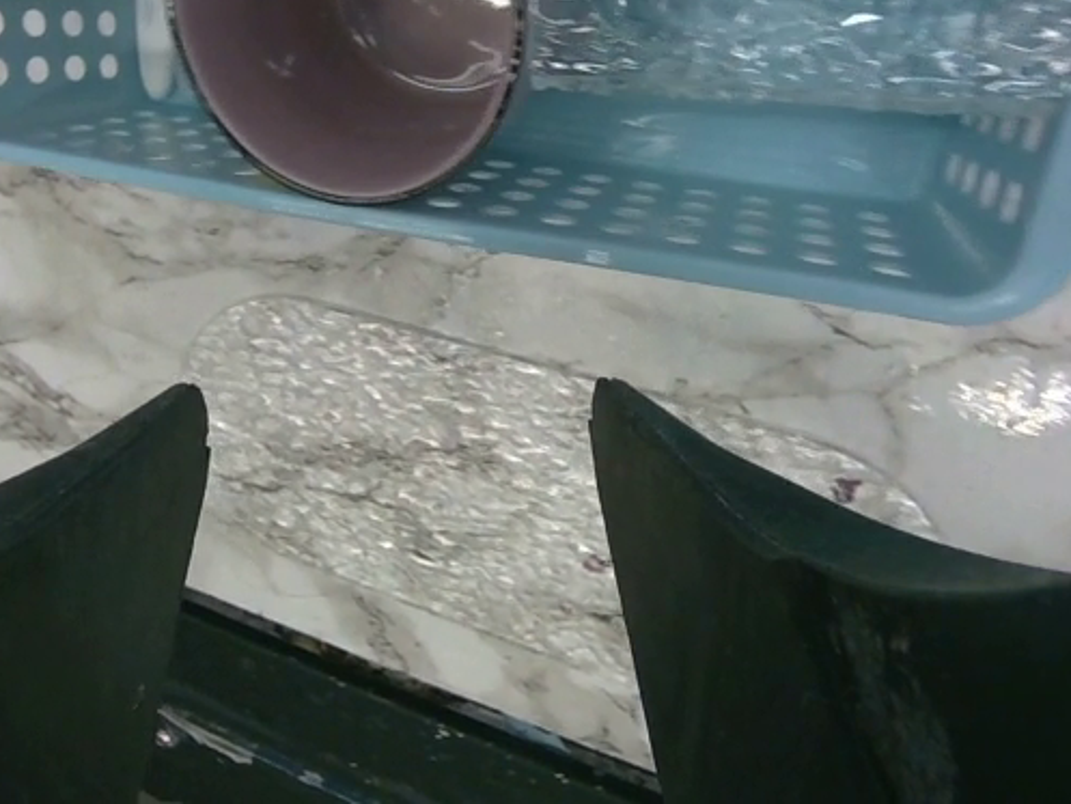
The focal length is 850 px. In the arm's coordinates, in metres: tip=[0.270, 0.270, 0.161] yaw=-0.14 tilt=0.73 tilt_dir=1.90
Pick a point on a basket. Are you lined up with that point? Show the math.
Basket: pixel (949, 220)
Spot straight below the gripper: (580, 254)
Offset right in the image ≈ 0.098 m
Offset up in the image ≈ 0.021 m
Image right, in the arm's axes = (cos(yaw), sin(yaw)) = (cos(-0.14), sin(-0.14)) = (0.990, -0.140)
Image up, in the arm's axes = (-sin(yaw), cos(yaw)) = (0.140, 0.990)
Move = offset right × image right + offset up × image up = 0.098 × (0.990, -0.140) + 0.021 × (0.140, 0.990) = (0.100, 0.007) m
Goal = tip + move = (0.270, 0.270) + (0.100, 0.007) = (0.370, 0.277) m
Distance to move = √(0.100² + 0.007²) = 0.100 m
Lined up (within 0.02 m)? 0.100 ≥ 0.02, so no
